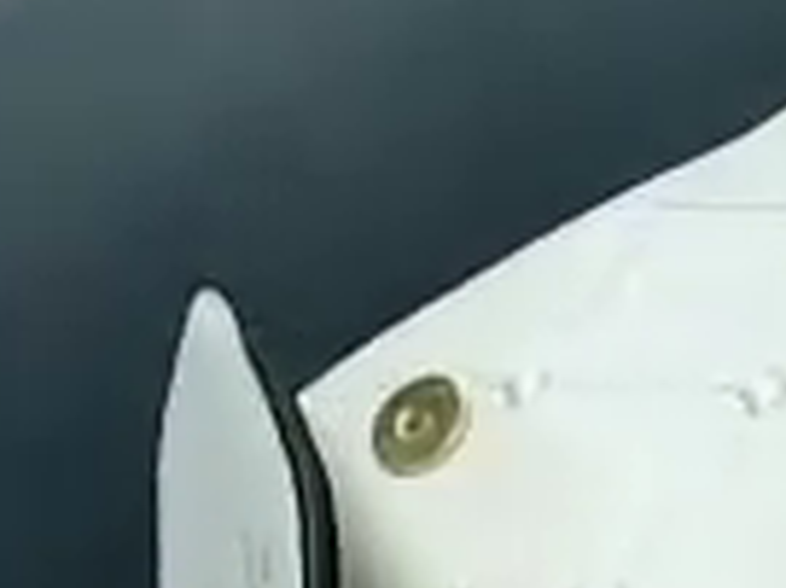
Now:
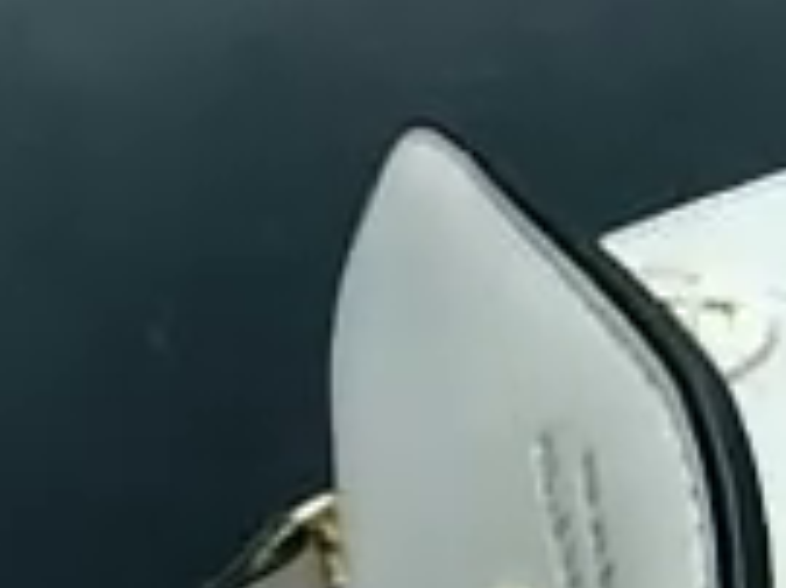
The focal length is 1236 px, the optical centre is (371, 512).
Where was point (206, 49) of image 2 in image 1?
[105, 219]
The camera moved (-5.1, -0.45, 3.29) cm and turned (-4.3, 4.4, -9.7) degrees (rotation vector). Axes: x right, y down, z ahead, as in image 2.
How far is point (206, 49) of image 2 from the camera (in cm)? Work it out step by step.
In image 1: (105, 219)
Lens distortion: too large to triangulate
Estimated depth ≈ 36.1 cm
